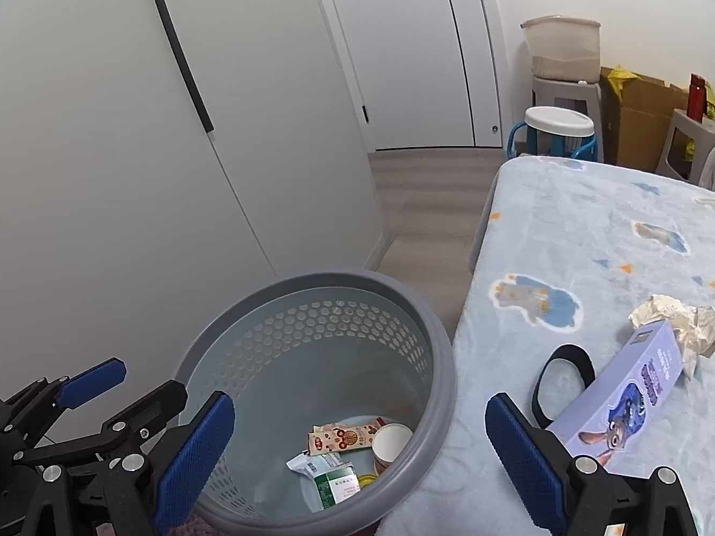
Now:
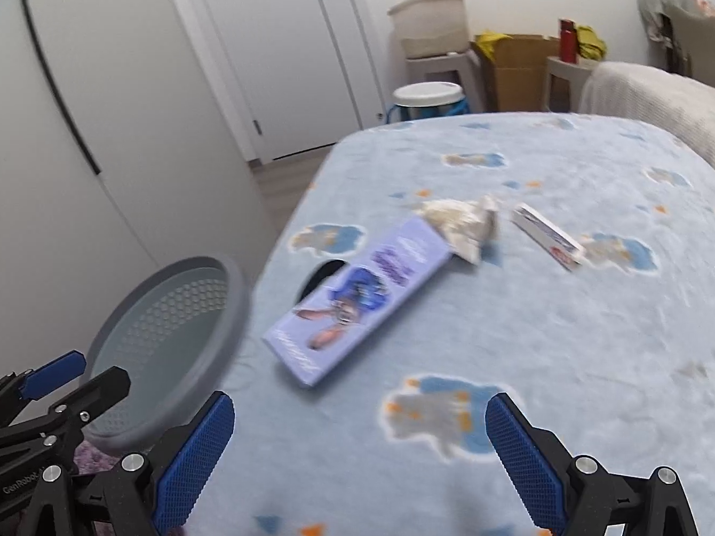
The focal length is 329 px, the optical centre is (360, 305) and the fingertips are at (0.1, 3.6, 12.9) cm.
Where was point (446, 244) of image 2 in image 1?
[681, 359]
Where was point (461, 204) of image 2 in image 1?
[686, 309]
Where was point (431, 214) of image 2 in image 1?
[670, 319]
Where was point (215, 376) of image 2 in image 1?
[422, 471]
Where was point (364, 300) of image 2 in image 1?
[630, 422]
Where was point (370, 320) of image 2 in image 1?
[629, 444]
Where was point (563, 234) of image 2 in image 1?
out of view
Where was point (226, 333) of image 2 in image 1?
[440, 415]
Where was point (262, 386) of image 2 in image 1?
[482, 496]
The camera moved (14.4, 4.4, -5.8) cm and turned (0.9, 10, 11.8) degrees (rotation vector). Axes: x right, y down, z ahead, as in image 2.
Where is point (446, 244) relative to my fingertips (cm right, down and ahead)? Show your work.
In image 1: (681, 359)
Lens distortion: too large to triangulate
Depth ≈ 24.7 cm
Right of the camera ≈ 6.7 cm
Down from the camera ≈ -4.8 cm
Offset = (right, down, depth) - fingertips = (6.7, -4.8, 24.7) - (0.1, 3.6, 12.9) = (6.6, -8.4, 11.8) cm
Would the fingertips close on that exact spot? no
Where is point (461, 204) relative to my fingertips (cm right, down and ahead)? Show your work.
In image 1: (686, 309)
Lens distortion: too large to triangulate
Depth ≈ 27.4 cm
Right of the camera ≈ 9.0 cm
Down from the camera ≈ -9.0 cm
Offset = (right, down, depth) - fingertips = (9.0, -9.0, 27.4) - (0.1, 3.6, 12.9) = (8.9, -12.6, 14.5) cm
Would the fingertips close on that exact spot? no
